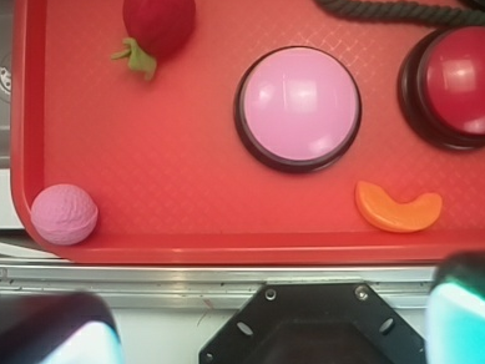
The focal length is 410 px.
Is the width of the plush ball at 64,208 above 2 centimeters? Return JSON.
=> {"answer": true}
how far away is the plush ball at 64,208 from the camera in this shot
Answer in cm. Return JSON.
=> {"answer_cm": 26.2}
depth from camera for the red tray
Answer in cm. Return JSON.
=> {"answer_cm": 28.9}
